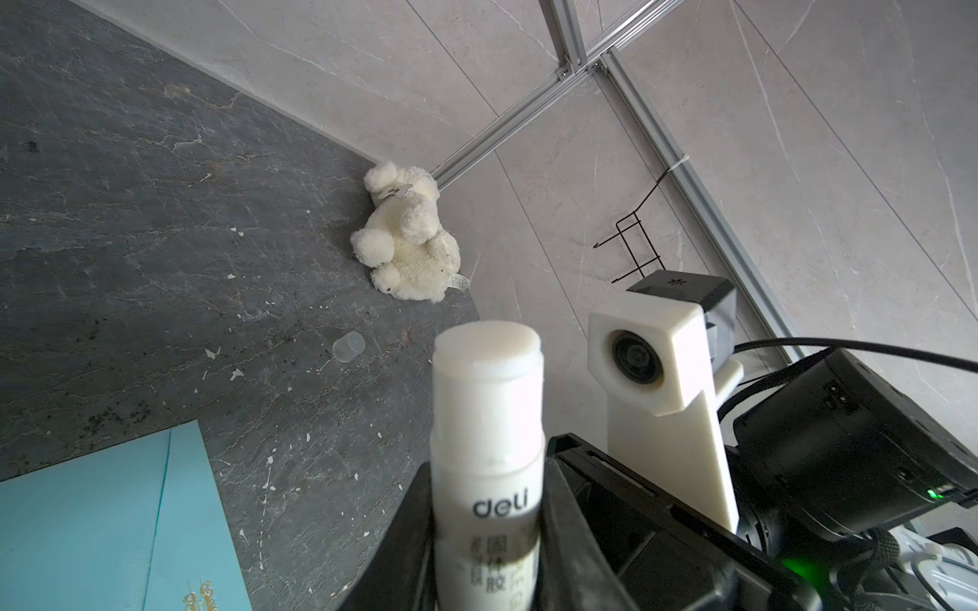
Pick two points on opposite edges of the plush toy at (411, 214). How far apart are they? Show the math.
Physical size ≈ 20.7 cm
Opposite edges: (396, 298), (420, 168)
Apparent size = sqrt((420 - 396)^2 + (298 - 168)^2) = 132 px
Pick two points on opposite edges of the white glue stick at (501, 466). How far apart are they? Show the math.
Physical size ≈ 2.2 cm
Opposite edges: (431, 466), (542, 466)
Apparent size = 542 - 431 = 111 px
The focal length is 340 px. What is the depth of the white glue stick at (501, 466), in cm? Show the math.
Depth = focal length * physical size / apparent size = 340 * 2.2 / 111 = 6.7 cm
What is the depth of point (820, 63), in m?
0.566
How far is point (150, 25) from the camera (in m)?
0.370
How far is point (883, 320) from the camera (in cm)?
52.3
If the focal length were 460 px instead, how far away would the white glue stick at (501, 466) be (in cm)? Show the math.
Depth = focal length * physical size / apparent size = 460 * 2.2 / 111 = 9.1 cm
